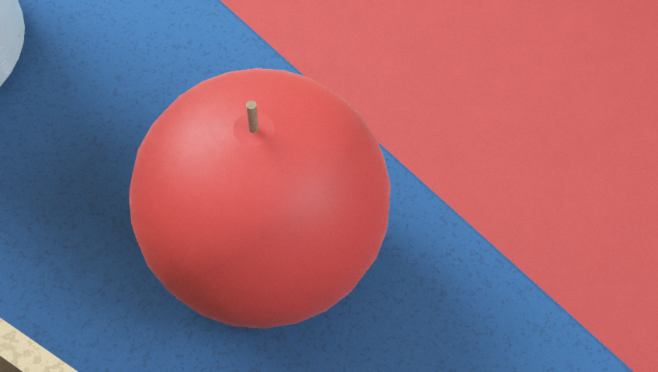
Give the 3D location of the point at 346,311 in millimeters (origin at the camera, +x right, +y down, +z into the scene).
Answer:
(5, 37, 304)

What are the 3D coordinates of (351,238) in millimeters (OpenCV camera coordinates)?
(6, 13, 263)

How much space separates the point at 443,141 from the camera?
4.624 ft

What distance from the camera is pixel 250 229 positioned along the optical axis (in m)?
0.252

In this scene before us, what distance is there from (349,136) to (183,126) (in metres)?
0.043

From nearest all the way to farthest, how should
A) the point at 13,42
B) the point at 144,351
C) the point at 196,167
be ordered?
the point at 196,167, the point at 144,351, the point at 13,42

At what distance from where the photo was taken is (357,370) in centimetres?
29.5

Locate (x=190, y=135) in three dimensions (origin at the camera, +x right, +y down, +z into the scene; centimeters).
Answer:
(-3.5, -1.3, 26.1)

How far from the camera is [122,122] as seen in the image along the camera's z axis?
0.341 metres

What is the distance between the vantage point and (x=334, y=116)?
0.268 meters

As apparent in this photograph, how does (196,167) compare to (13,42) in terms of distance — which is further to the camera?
(13,42)

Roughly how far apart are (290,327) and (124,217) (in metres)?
0.064

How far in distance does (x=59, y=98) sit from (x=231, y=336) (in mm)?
106

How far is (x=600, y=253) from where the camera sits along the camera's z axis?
1.318 metres

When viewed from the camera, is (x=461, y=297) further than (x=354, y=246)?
Yes

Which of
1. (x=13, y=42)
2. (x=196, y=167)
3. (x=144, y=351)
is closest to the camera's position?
(x=196, y=167)

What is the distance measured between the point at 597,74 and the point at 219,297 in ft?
4.229

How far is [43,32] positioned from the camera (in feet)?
1.185

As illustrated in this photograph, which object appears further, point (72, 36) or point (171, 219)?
point (72, 36)

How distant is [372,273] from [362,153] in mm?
56

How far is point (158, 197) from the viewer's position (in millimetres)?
261

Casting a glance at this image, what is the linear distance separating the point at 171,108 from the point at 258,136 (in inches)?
1.19

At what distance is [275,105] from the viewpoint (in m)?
0.264
